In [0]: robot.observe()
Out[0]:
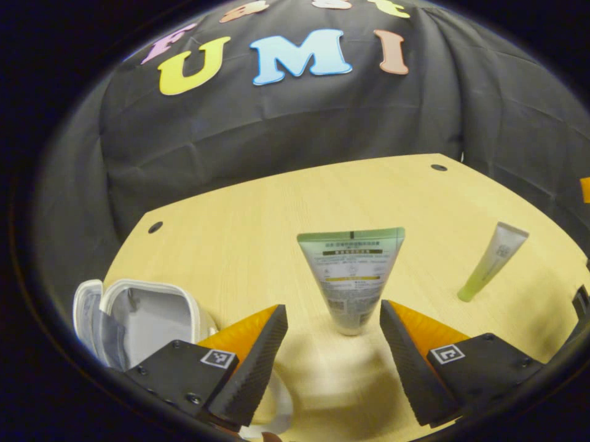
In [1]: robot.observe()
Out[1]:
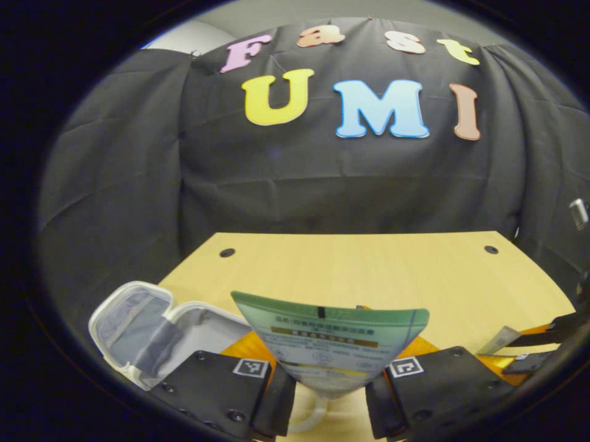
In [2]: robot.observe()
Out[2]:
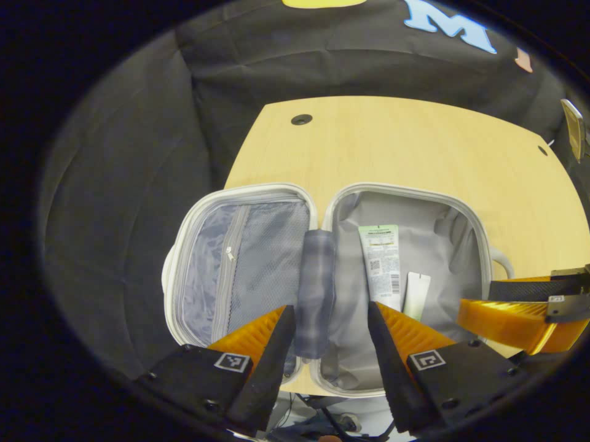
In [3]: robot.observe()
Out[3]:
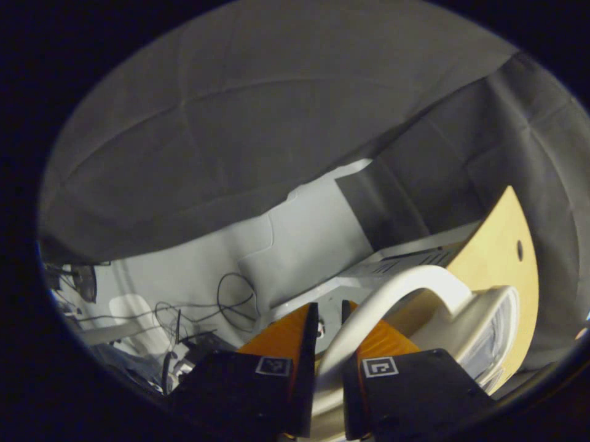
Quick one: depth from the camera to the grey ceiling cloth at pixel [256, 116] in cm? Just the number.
39.3
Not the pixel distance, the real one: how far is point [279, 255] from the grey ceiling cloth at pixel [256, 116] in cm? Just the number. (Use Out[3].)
81.5
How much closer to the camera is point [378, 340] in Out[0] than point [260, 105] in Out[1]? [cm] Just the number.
65.3
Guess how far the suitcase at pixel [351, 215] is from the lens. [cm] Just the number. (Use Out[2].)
30.0
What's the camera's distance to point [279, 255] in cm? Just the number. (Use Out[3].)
104.8
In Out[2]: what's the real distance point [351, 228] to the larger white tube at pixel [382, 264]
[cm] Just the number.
8.2
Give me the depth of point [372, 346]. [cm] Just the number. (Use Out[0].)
16.7
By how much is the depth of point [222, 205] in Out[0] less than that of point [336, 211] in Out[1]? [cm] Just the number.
38.4
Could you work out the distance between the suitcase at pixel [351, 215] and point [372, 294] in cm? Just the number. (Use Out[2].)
14.4
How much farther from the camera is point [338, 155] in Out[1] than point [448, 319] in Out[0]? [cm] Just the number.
66.4
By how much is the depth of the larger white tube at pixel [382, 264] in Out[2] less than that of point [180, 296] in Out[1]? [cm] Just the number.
17.0
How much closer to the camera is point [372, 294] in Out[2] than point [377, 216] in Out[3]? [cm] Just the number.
88.8
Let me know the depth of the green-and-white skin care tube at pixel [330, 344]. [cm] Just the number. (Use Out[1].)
6.1
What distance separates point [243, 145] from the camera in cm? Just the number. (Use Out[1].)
92.1
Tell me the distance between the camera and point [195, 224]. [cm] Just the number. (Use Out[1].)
115.9
